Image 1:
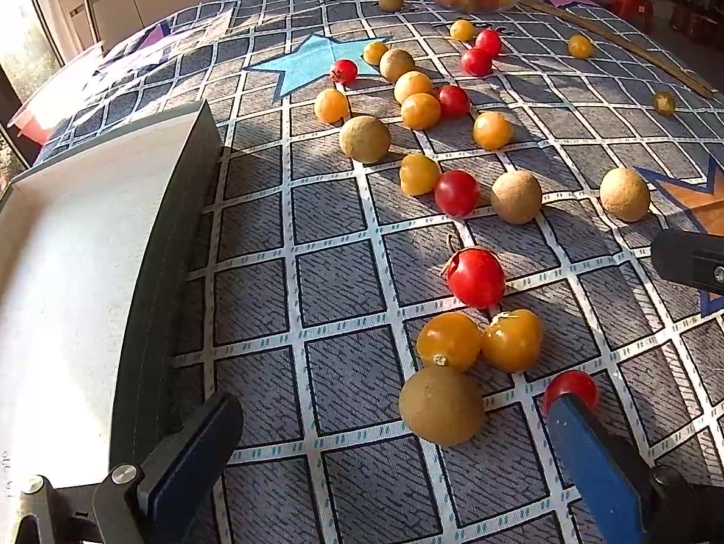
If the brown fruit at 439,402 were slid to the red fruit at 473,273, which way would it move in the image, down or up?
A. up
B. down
A.
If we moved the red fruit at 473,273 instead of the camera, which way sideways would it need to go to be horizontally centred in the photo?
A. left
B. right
A.
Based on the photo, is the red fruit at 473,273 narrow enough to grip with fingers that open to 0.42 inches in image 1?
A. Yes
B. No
B.
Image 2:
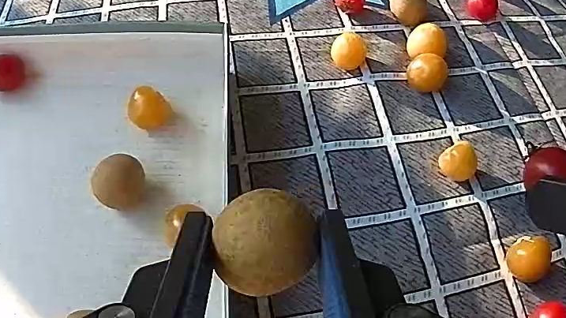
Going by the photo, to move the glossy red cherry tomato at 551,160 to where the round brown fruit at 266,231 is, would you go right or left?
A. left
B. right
A.
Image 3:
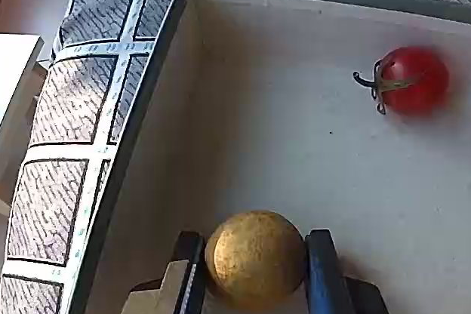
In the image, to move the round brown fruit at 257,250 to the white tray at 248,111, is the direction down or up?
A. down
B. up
B.
